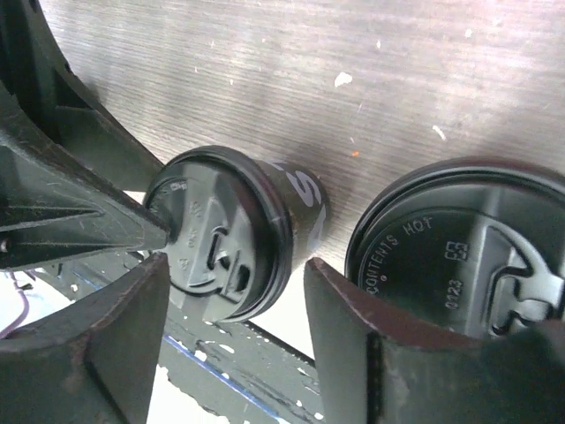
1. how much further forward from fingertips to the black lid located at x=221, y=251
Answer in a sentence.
Depth-wise, along the approach, the black lid located at x=221, y=251 lies in front of the fingers by 1.7cm.
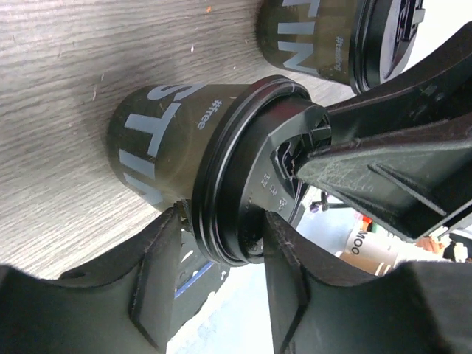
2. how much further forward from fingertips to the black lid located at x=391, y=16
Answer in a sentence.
Depth-wise, along the approach, the black lid located at x=391, y=16 lies in front of the fingers by 12.8cm.
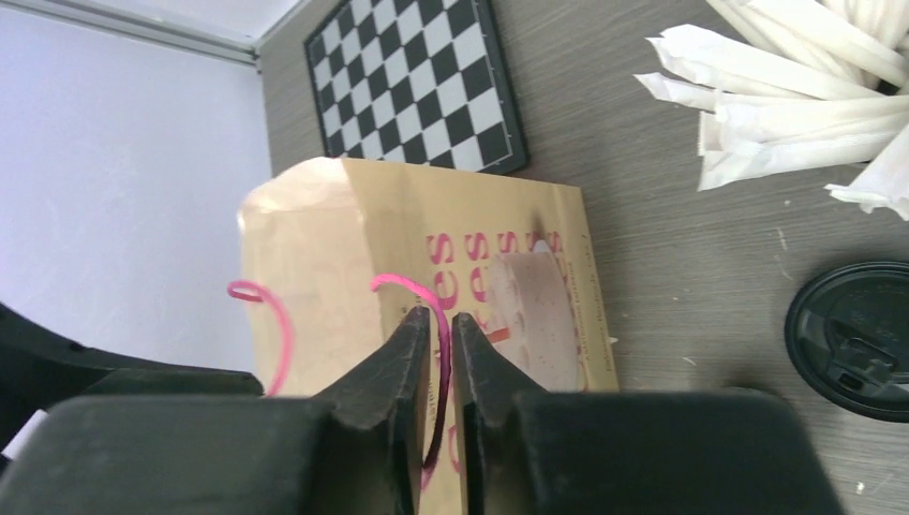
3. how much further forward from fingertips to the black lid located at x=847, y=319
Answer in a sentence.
Depth-wise, along the approach, the black lid located at x=847, y=319 lies in front of the fingers by 7.2cm.
